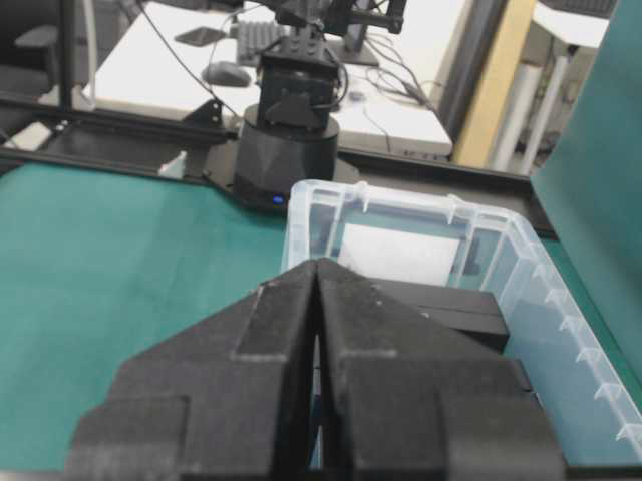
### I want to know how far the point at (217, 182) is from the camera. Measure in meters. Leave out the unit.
0.583

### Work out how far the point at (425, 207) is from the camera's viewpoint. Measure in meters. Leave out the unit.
0.397

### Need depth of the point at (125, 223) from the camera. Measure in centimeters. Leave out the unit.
52.3

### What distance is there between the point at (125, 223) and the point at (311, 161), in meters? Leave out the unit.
0.160

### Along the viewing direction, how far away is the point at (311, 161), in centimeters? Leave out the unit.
54.9

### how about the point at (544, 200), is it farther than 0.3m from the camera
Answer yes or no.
Yes

